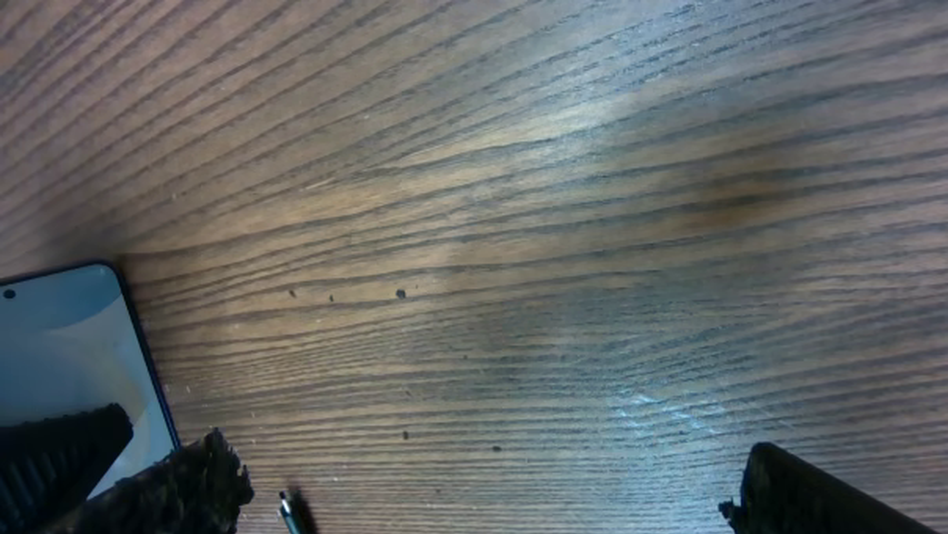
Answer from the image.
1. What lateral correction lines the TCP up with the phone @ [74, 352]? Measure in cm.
17.2 cm to the left.
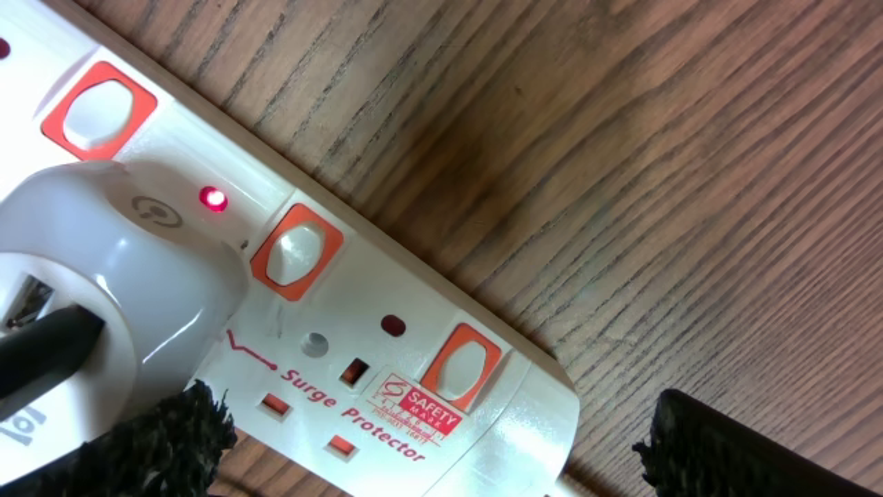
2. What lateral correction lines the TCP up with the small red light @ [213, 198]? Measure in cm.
5.6 cm to the left.
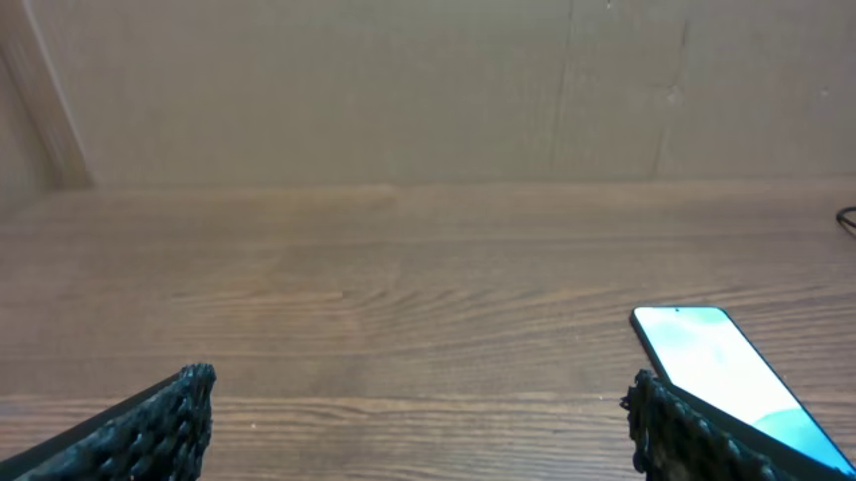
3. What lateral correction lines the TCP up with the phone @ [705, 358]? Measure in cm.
20.1 cm to the right.
